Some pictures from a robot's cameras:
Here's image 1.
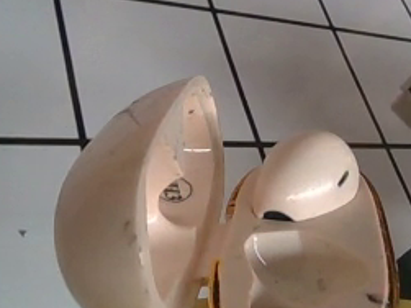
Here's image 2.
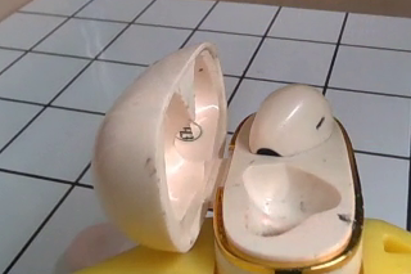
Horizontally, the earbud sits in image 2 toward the right.
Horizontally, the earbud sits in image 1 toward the right.
